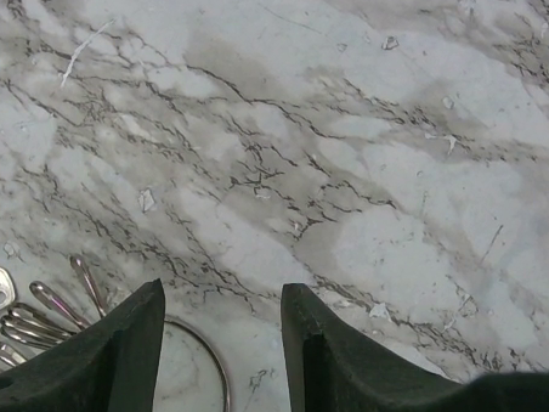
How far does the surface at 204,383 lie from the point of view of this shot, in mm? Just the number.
216
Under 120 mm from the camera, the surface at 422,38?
No
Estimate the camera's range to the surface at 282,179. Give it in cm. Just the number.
23.4
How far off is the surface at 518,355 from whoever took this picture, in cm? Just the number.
22.9
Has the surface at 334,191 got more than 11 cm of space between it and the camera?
Yes
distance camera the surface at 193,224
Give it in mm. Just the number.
227
